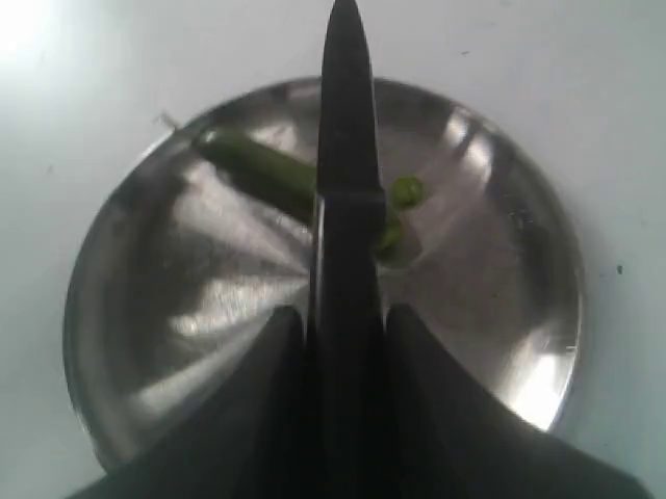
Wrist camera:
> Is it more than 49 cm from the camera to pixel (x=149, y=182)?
No.
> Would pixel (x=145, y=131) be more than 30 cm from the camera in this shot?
Yes.
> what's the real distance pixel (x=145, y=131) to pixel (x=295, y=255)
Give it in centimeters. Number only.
15.6
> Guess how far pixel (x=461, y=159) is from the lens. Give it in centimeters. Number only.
30.6
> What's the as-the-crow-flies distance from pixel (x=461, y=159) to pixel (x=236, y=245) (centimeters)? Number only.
14.3
